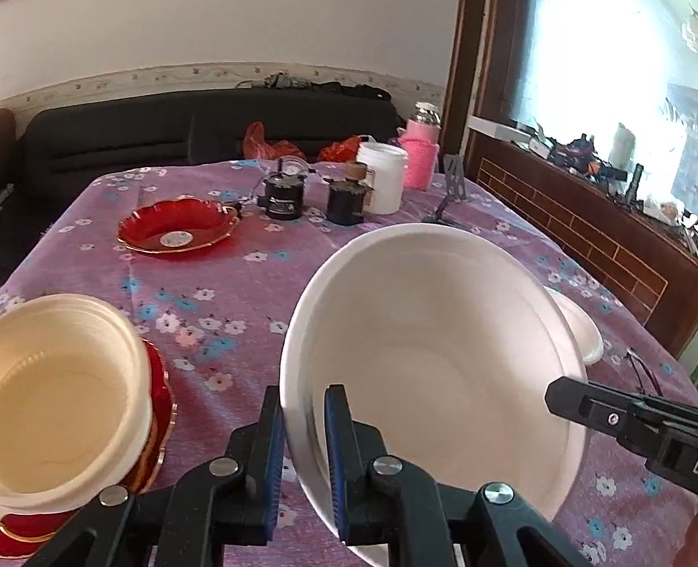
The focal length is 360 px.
I want to know how far the single red plate at (177, 229) is from the camera. -> 460 mm.
Depth to the white tub at (382, 176), please. -> 562 mm.
How far off is the table at (201, 281) from whoever took this picture? -> 365 mm.
I'd like the distance from the camera to the cream bowl at (49, 405). -> 165 mm.
Can you tell how far the spot at (239, 184) is from the camera? -> 622 mm.
